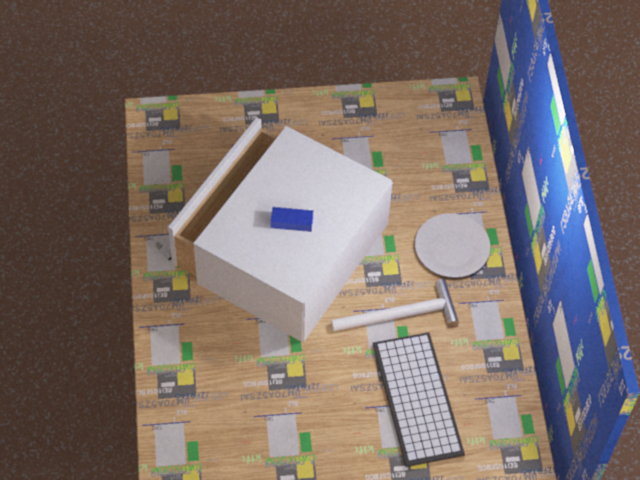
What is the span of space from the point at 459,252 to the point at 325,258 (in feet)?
1.234

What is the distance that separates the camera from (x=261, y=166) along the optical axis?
3390mm

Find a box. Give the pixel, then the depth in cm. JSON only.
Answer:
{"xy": [292, 219], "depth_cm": 328.2}

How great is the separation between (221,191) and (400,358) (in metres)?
0.561

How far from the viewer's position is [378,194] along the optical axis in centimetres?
335.7

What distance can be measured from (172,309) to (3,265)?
0.980 metres

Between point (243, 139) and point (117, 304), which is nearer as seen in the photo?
point (243, 139)

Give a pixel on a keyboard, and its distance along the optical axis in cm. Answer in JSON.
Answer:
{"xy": [418, 399], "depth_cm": 326.4}

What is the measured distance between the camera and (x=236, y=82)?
4.554 meters

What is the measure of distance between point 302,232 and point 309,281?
0.125m

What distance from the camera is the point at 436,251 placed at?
3478 millimetres

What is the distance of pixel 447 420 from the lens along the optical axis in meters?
3.235

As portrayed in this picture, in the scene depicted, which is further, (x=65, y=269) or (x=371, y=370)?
(x=65, y=269)

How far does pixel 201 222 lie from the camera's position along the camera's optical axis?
342.2 cm

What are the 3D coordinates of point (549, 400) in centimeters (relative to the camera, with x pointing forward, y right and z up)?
(332.8, 50.6, -35.4)

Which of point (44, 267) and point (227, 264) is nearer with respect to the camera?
point (227, 264)

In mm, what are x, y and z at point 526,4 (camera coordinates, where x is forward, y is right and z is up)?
(3276, 448, 511)

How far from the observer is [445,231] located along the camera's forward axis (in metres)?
3.508

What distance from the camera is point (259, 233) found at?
3.295 metres
